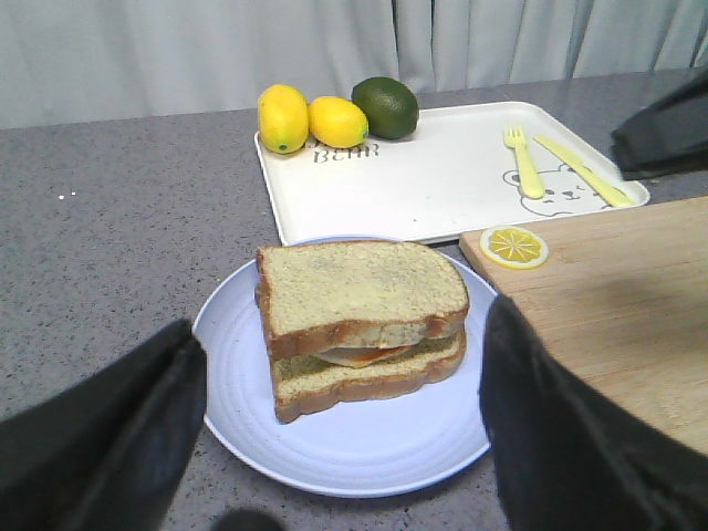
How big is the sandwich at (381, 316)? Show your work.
Real size ≈ 13.7 cm
Edges: (264, 336), (469, 301)
Size in pixels = √((469 − 264)² + (336 − 301)²) = 208 px
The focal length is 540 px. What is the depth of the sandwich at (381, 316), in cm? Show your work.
Distance = focal length × real size ÷ size in pixels = 540 × 13.7 ÷ 208 = 35.6 cm
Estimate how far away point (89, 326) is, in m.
0.41
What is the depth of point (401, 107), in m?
0.63
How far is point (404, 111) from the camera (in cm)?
62.9
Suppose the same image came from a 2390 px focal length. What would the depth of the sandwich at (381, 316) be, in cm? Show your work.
Distance = focal length × real size ÷ size in pixels = 2390 × 13.7 ÷ 208 = 157.4 cm
